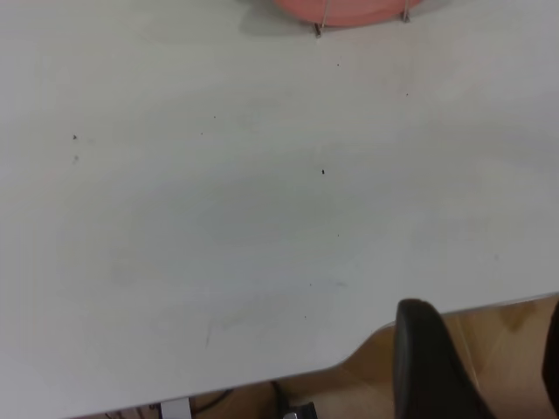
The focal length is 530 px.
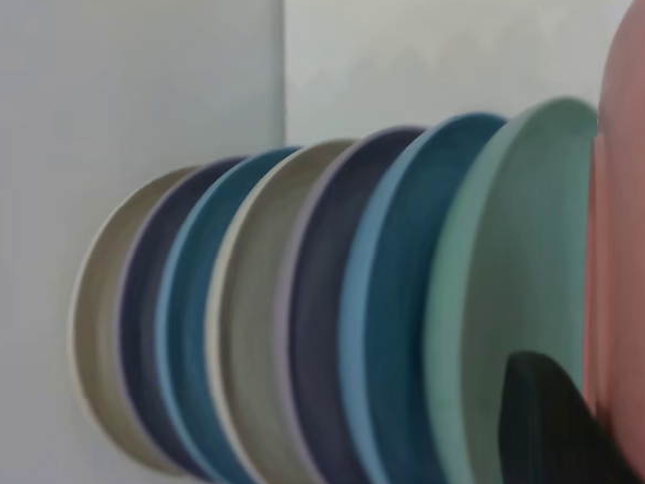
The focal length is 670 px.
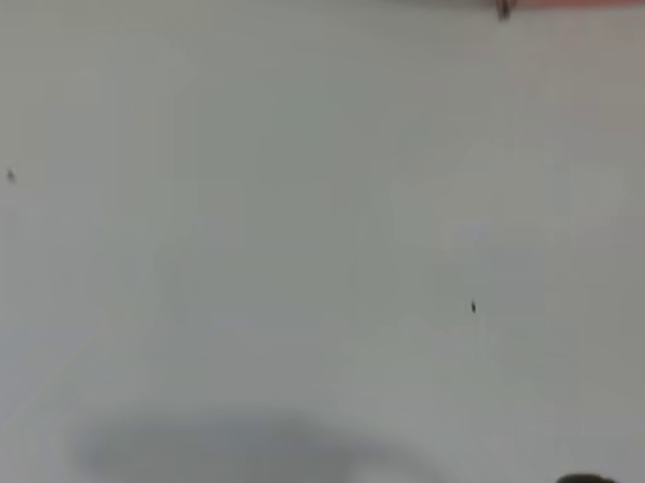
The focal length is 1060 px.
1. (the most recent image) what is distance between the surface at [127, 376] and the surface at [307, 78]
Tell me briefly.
14.6 centimetres or so.
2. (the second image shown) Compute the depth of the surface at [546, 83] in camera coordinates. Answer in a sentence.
Its depth is about 34.9 centimetres.
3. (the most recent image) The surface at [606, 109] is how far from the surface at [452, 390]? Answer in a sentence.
That's roughly 13.5 centimetres.
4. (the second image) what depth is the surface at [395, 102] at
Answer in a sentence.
Its depth is about 42.9 centimetres.
